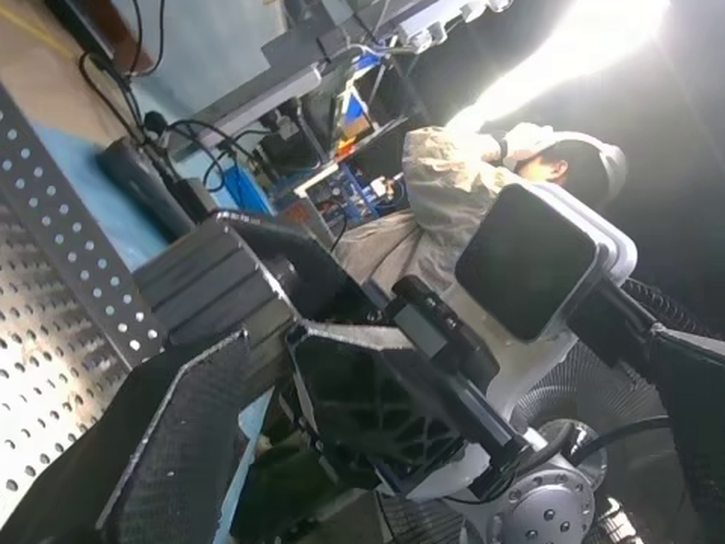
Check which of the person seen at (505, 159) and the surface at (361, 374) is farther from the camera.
the person seen at (505, 159)

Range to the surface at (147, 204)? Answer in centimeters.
65.8cm

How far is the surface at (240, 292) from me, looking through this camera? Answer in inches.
4.9in

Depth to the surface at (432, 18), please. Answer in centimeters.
104.9cm

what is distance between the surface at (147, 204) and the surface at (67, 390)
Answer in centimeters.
38.3cm

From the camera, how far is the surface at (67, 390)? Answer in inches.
12.2in

